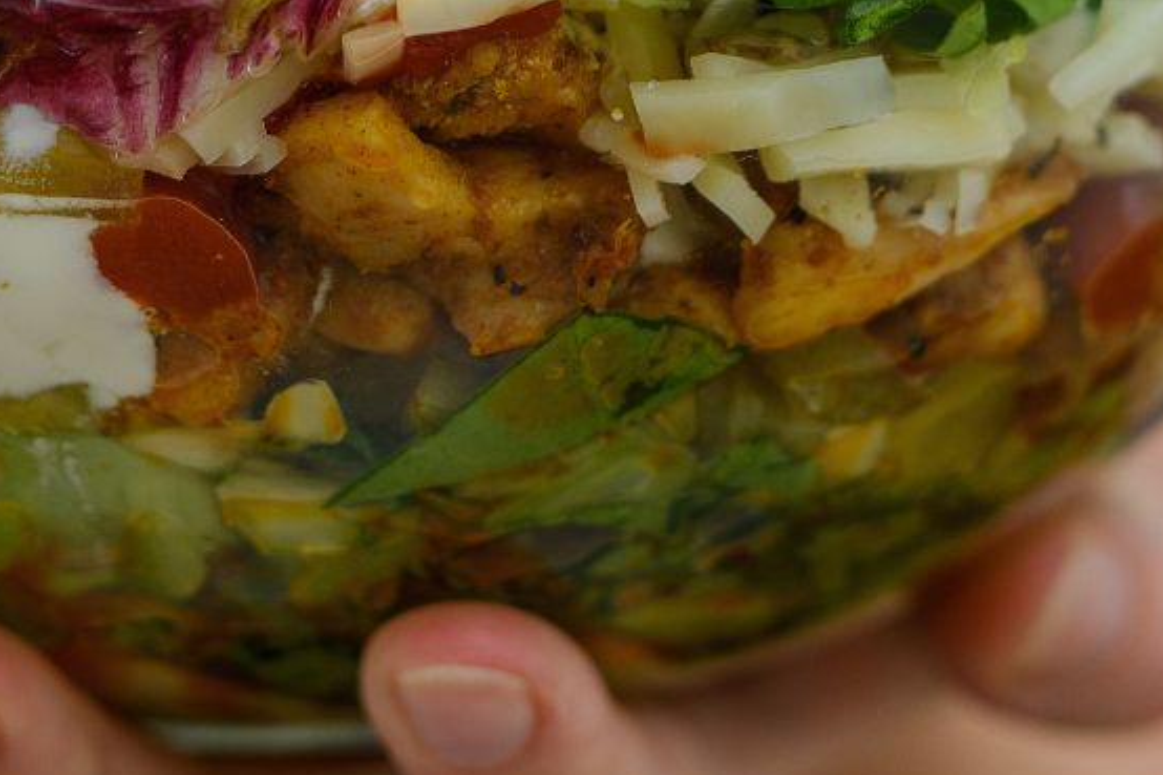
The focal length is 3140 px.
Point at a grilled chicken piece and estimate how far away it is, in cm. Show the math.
Pixel: (880, 267)
Endpoints: (731, 313), (1077, 179)
Span in the image = sqrt((1077 - 731)^2 + (313 - 179)^2) = 371 px
Real span: about 3.0 cm
Distance from the camera = focal length * real span / span in the image = 3140 * 3.0 / 371 = 25.4 cm
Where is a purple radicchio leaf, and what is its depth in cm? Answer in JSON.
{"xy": [72, 40], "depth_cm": 24.1}
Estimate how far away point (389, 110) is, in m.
0.243
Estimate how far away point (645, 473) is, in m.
0.275
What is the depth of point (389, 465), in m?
0.267
